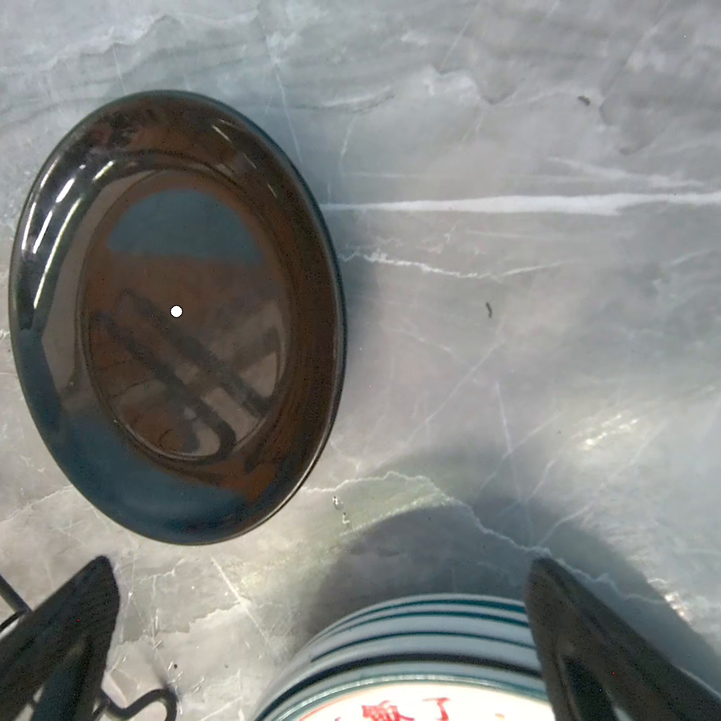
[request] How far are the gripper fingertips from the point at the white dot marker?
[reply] I estimate 11.1 cm.
